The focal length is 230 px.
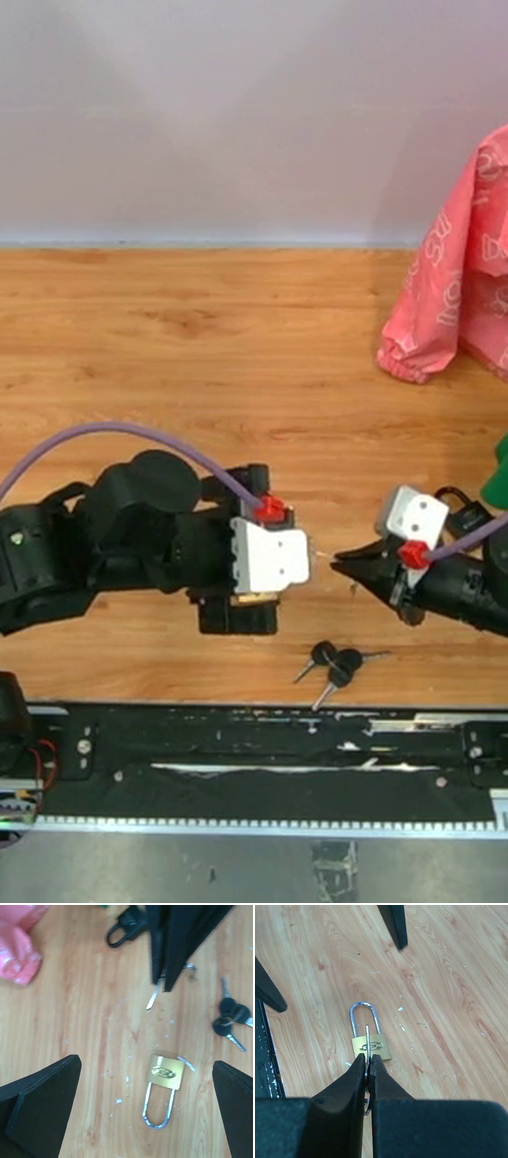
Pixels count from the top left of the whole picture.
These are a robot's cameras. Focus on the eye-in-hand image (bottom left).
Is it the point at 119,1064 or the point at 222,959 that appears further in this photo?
the point at 119,1064

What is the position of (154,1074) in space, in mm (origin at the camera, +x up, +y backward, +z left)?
(-69, -361, -46)

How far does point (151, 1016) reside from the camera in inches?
15.40

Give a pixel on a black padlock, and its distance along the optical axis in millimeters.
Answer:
(122,932), 440 millimeters

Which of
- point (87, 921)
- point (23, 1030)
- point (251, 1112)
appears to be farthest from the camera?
point (23, 1030)

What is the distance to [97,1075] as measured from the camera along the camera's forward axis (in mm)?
424

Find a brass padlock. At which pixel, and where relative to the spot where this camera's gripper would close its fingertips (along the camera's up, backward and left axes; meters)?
(166, 1072), offset (-0.045, -0.203, -0.050)

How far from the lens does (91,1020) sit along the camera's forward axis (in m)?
0.446

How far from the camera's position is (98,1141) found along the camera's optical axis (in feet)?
1.335

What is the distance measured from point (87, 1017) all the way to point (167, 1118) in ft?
0.783

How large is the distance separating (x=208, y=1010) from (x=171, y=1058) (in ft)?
0.315

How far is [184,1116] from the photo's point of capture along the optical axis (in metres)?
0.345

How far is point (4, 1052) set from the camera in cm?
54.3

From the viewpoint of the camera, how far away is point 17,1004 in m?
0.544

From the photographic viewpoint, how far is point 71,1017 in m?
0.469

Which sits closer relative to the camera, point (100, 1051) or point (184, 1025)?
point (184, 1025)

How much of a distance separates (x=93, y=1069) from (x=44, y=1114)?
0.331 meters

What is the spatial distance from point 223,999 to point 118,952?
0.218 m

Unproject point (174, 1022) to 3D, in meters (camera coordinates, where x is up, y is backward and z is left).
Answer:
(0.015, -0.371, -0.079)
